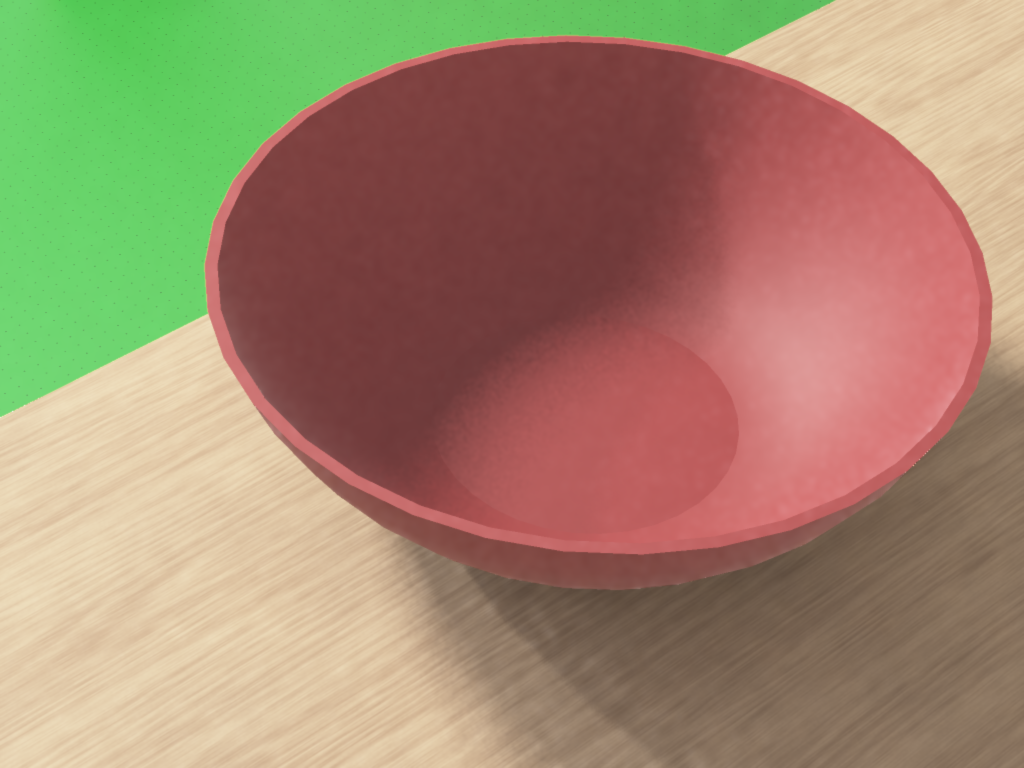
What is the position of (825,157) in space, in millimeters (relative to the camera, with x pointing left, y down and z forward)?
(-82, -59, 530)

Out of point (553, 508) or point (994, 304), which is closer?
point (553, 508)

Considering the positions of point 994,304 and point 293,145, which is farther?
point 994,304

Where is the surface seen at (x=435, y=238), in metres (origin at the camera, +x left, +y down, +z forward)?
(0.020, -0.039, 0.541)

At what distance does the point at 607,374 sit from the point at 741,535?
0.385ft

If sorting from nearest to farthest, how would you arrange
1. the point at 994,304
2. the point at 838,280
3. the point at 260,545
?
the point at 260,545 < the point at 838,280 < the point at 994,304

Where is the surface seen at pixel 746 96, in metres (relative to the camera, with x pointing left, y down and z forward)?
(-0.062, -0.076, 0.538)

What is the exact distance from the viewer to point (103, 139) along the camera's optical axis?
1.81 m

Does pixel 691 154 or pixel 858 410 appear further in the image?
pixel 691 154

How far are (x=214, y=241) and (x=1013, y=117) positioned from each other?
0.27 meters

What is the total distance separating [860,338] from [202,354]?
6.70 inches

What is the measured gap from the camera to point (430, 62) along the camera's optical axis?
534 mm

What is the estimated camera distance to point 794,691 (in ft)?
1.51

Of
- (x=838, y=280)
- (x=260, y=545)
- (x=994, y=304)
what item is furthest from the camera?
(x=994, y=304)

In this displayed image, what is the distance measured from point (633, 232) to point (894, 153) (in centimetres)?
7.6

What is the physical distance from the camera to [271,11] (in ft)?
6.46

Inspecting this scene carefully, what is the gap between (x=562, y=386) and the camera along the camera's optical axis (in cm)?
52.4

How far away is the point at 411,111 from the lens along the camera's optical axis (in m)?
0.54

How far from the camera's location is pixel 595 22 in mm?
1975

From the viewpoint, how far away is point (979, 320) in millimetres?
468

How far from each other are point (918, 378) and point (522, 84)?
13.7 centimetres

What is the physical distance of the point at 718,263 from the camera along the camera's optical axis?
0.54m

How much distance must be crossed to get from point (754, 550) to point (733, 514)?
0.07 metres
